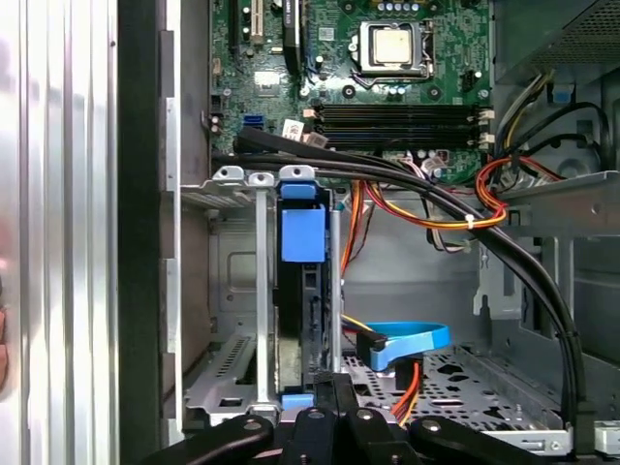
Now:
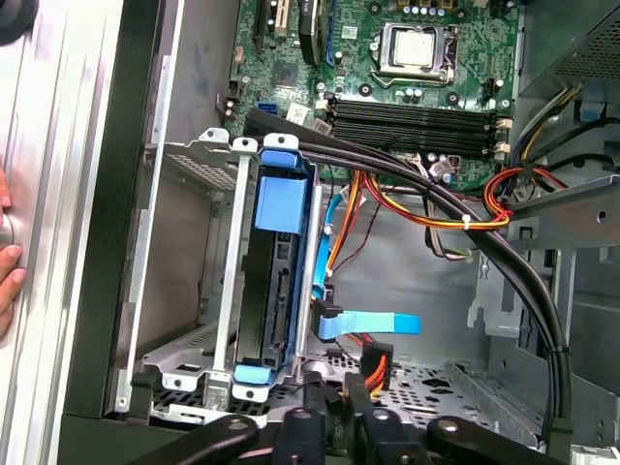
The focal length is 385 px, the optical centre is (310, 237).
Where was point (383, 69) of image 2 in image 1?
[364, 69]
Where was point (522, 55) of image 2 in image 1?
[495, 43]
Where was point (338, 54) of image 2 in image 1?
[319, 58]
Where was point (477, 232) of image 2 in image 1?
[480, 229]
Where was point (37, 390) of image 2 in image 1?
[52, 432]
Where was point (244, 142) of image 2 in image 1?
[260, 178]
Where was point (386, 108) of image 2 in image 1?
[372, 109]
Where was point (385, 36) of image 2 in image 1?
[362, 35]
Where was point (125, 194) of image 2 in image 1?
[150, 247]
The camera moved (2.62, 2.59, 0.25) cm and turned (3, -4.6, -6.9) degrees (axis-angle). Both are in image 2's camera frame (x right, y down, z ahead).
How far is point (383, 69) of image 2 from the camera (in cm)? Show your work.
In image 1: (364, 69)
Lens distortion: small
Without the rotation = (364, 69) rotated by (-3, 4.6, 6.9) degrees = (413, 99)
Parallax in x = 413 - 383 = 30 px
Pixels from centre = 413 - 310 = 103 px
Depth = (focal length × move right - pixels from centre × move ahead) / parallax = (385 × 2.62 - 103 × 0.25) / 30 = (1008.7 - 25.75) / 30 = 982.95 / 30 = 32.8 cm
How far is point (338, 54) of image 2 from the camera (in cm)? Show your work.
In image 1: (319, 58)
Lens distortion: small
Without the rotation = (319, 58) rotated by (-3, 4.6, 6.9) degrees = (369, 85)
Parallax in x = 369 - 338 = 31 px
Pixels from centre = 369 - 310 = 59 px
Depth = (focal length × move right - pixels from centre × move ahead) / parallax = (385 × 2.62 - 59 × 0.25) / 31 = (1008.7 - 14.75) / 31 = 993.95 / 31 = 32.1 cm
